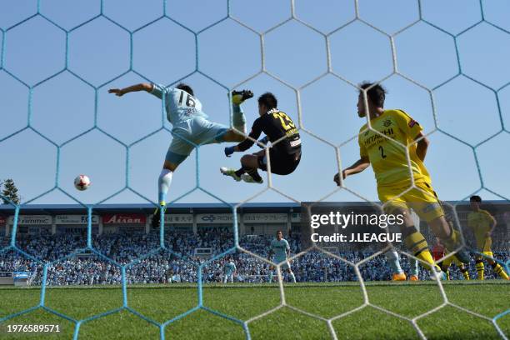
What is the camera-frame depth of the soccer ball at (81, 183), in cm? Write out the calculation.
Edges: (73, 182), (90, 182)
Physical size parallel to the image plane ≈ 20.3 cm
Apparent size = 90 - 73 = 17 px
Focal length ≈ 470 px
Distance = focal length × physical size / apparent size = 470 × 20.3 / 17 = 561.2 cm
